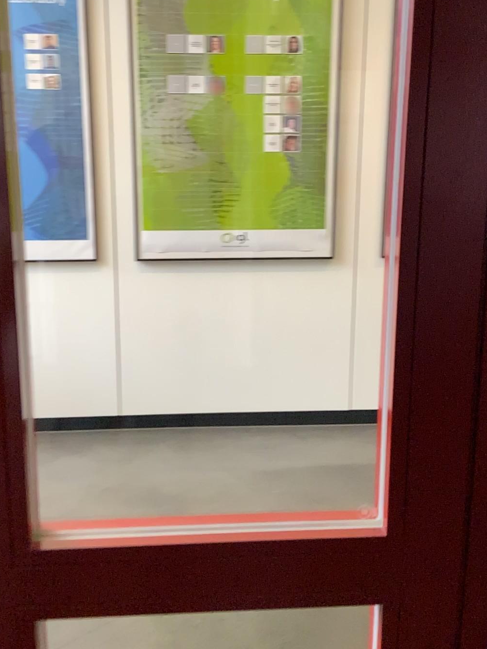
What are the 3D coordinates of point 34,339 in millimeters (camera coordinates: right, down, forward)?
(-968, 69, 3585)

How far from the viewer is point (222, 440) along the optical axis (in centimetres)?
367

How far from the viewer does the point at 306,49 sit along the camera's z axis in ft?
10.8

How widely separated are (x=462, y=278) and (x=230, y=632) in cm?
183

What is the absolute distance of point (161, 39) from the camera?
327 cm

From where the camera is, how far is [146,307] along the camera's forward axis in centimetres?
341

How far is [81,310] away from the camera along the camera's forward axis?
3564 millimetres

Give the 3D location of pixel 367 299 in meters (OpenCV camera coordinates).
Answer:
(0.60, -0.12, 3.74)

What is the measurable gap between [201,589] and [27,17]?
293 cm

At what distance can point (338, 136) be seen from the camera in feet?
11.3

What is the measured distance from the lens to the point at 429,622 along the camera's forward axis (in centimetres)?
96

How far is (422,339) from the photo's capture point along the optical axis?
0.85 metres

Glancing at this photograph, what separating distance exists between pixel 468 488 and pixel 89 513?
2.23 metres

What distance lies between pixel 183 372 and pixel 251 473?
0.63 metres

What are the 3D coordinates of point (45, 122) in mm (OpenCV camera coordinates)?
(-892, -908, 3405)

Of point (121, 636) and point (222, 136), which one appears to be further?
point (222, 136)

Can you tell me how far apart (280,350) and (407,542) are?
281cm

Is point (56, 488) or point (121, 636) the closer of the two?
point (121, 636)

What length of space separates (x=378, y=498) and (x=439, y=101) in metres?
0.47

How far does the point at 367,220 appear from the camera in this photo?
364cm
